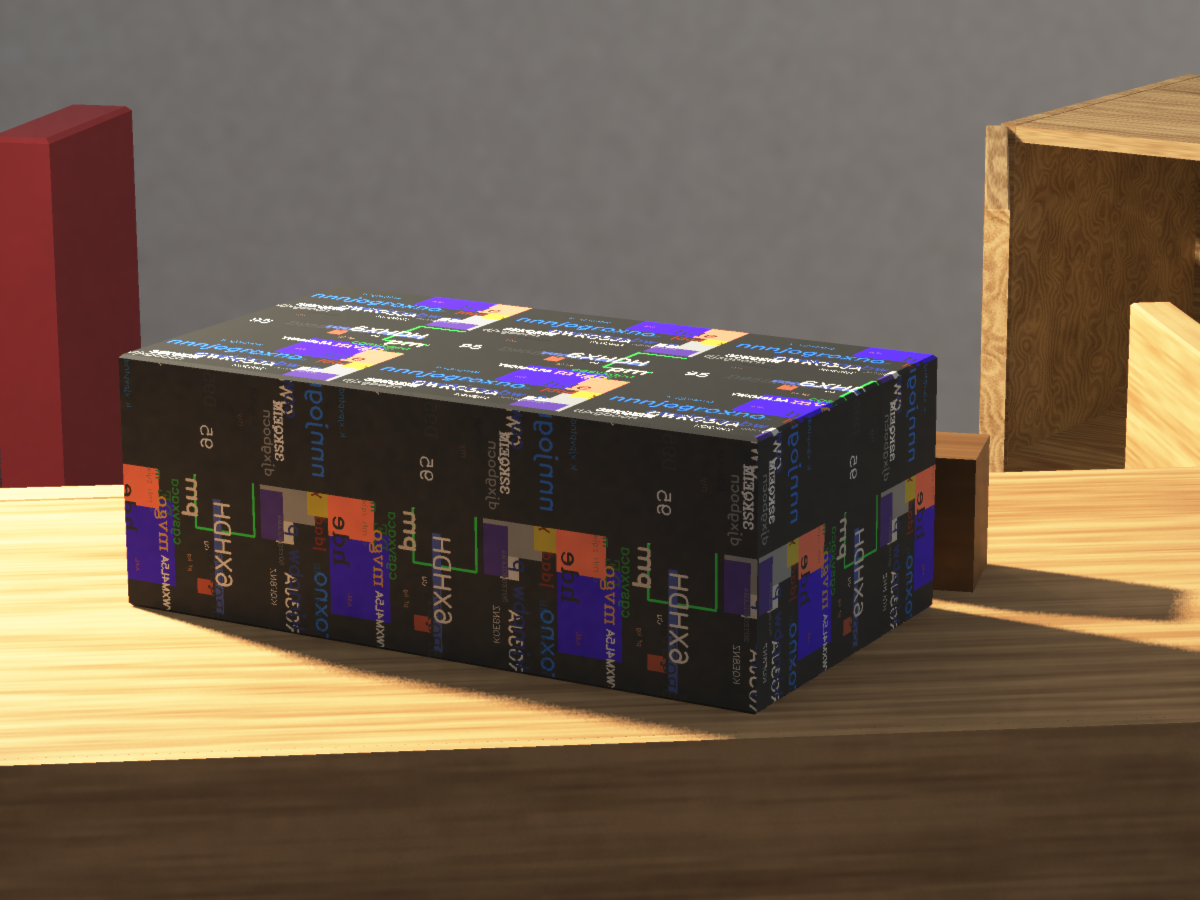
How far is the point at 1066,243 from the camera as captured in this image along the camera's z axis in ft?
7.560

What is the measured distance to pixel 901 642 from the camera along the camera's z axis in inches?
31.31

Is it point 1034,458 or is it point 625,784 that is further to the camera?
point 1034,458

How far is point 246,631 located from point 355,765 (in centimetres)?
9.1

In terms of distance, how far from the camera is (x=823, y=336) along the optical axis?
4.999m

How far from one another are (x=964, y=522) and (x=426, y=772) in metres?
0.170

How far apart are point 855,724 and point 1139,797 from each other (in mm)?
64

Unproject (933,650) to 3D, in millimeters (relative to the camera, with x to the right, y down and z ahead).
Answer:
(77, 46, 789)

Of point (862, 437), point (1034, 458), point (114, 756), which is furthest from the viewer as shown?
point (1034, 458)

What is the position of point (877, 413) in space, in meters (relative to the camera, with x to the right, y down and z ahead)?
(0.063, -0.008, 0.781)

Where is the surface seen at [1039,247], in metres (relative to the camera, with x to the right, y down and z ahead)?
(0.291, -0.134, 2.274)

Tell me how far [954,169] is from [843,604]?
4.082m

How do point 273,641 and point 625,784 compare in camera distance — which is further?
point 273,641

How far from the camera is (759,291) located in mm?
5049

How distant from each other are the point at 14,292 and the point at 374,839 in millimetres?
2081

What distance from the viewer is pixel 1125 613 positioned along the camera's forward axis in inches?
32.14

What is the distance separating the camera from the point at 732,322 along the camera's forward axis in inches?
200.35

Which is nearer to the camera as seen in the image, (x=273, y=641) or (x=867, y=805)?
(x=867, y=805)

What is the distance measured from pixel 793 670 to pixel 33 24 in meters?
5.208

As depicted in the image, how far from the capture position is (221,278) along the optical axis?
5676 mm

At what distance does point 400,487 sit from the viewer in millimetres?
778

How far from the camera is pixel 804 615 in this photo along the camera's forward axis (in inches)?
29.91

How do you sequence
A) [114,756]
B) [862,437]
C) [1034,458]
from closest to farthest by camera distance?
1. [114,756]
2. [862,437]
3. [1034,458]
